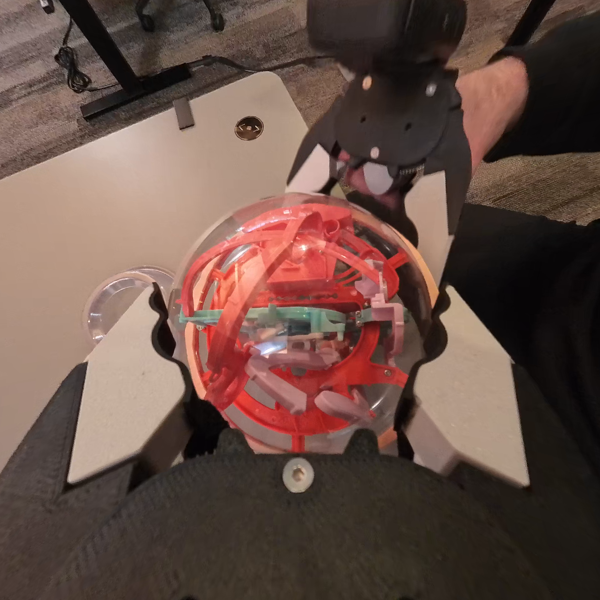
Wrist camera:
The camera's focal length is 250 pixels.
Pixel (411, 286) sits 131 millimetres from the camera.
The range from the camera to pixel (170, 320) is 209 millimetres.
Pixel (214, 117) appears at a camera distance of 310 millimetres.
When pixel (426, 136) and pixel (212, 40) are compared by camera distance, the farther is pixel (212, 40).
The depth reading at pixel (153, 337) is 87 millimetres.
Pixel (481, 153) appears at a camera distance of 191 millimetres.
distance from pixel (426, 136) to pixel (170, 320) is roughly 225 millimetres
